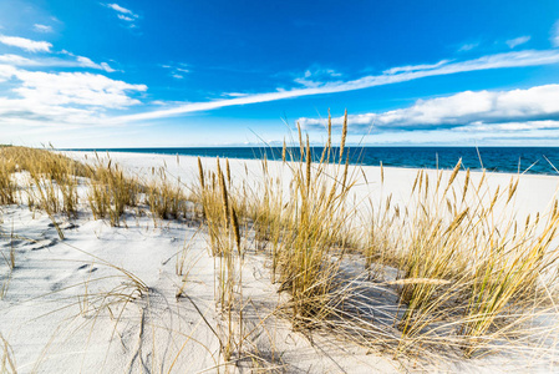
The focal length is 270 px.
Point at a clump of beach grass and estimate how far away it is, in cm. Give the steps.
Pixel: (111, 192)
Opposite edges: (96, 155), (117, 225)
Size in the image = √((117 - 96)² + (225 - 155)²) = 73 px
Real size ≈ 80.0 cm
Depth = focal length · real size / size in the image = 270 · 80.0 / 73 = 295.9 cm
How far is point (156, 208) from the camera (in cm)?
299.4
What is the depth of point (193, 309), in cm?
164.0
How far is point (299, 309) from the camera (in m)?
1.596
